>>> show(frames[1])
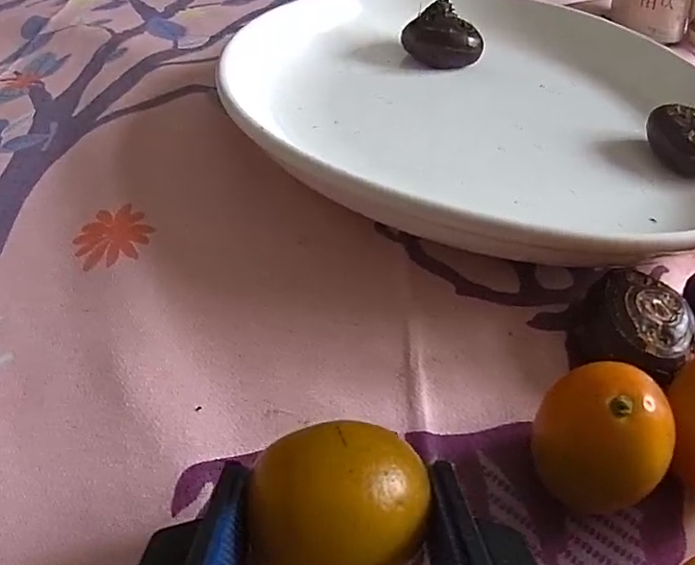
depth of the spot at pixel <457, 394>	162 mm.
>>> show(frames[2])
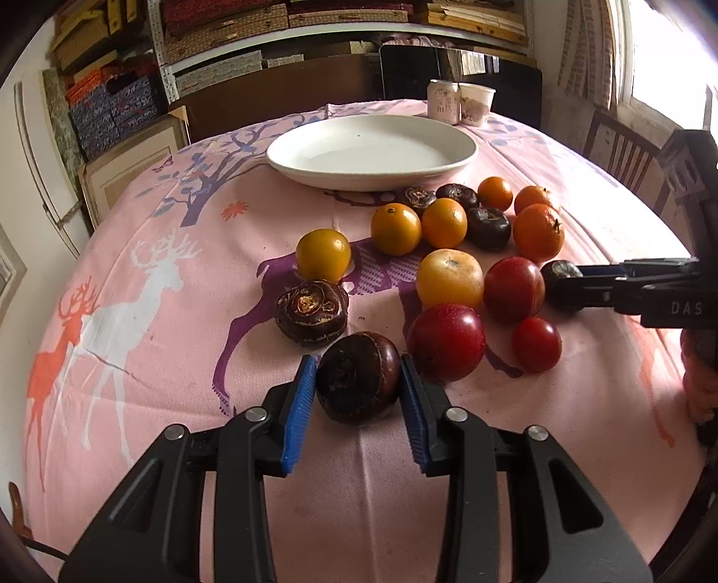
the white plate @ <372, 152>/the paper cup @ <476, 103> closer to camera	The white plate.
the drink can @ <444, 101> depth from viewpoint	399 mm.
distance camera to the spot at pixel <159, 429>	120 mm.
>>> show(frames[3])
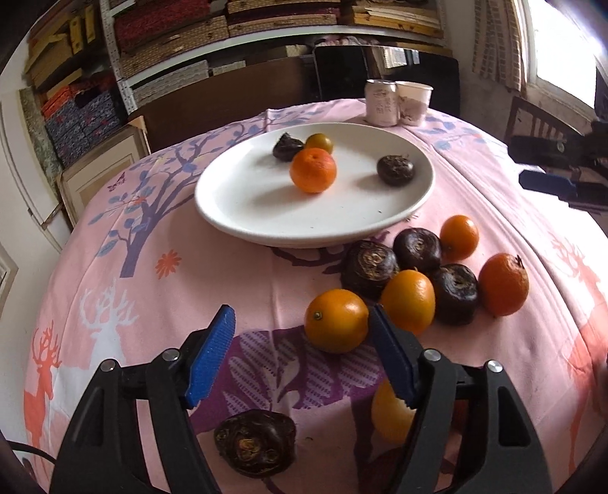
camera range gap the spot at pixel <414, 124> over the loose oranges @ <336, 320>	254 mm.
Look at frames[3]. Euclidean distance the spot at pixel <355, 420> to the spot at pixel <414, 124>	470 mm.
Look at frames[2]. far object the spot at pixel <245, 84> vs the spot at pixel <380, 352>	The spot at pixel <245, 84>.
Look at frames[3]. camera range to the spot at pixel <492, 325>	119 mm.
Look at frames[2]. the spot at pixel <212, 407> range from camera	132 mm.
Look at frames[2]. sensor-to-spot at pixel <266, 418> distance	76 mm.
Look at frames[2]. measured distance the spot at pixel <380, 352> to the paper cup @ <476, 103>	522 mm.
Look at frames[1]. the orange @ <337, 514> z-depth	94 mm.
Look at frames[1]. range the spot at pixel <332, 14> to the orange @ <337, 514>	286 mm.
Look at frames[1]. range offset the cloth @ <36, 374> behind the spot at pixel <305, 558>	70 mm.
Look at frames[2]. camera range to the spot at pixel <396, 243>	184 mm.
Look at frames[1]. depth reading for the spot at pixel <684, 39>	409 mm.
